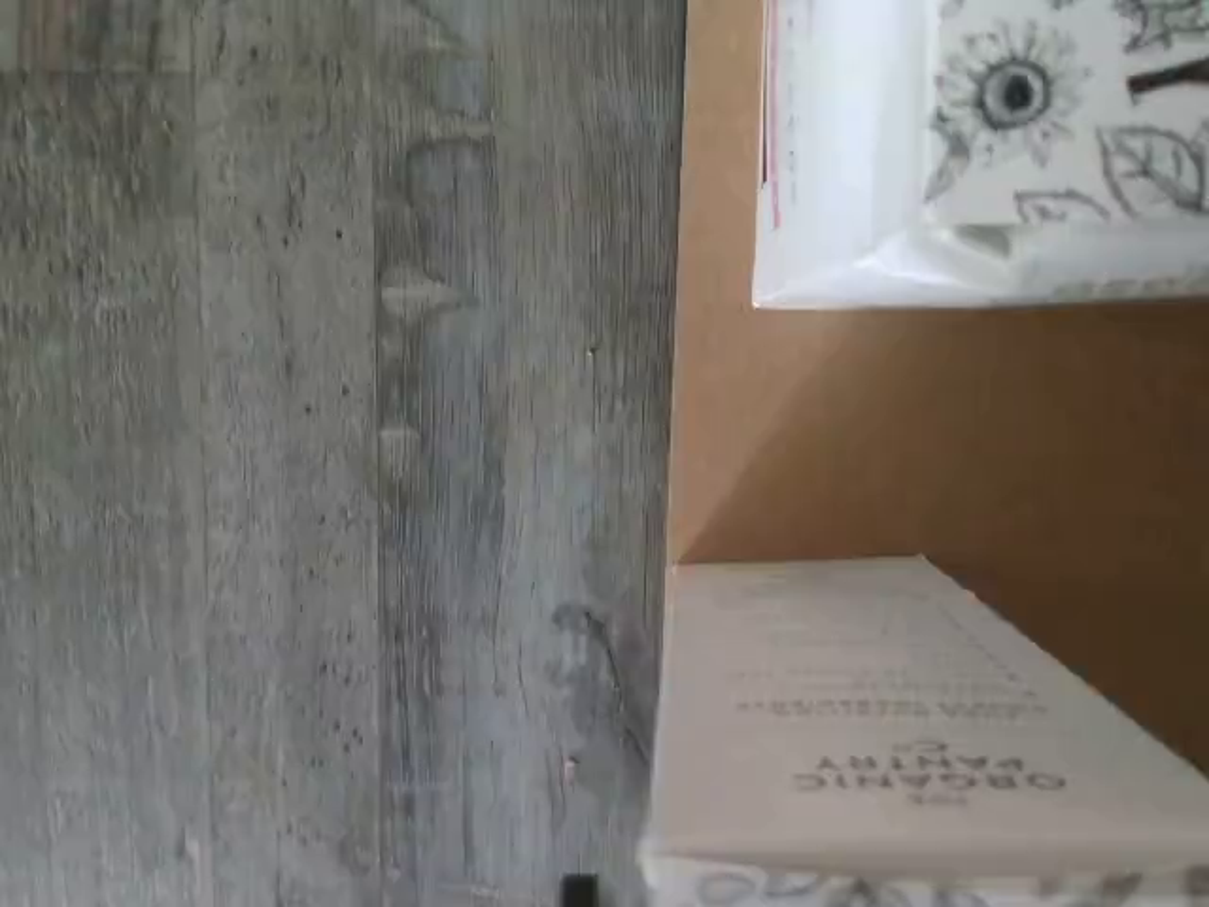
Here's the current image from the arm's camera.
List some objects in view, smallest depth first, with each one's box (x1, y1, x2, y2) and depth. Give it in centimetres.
1. white floral package: [754, 0, 1209, 308], 11.1 cm
2. white floral package: [640, 559, 1209, 907], 15.1 cm
3. brown cardboard box: [669, 0, 1209, 769], 28.9 cm

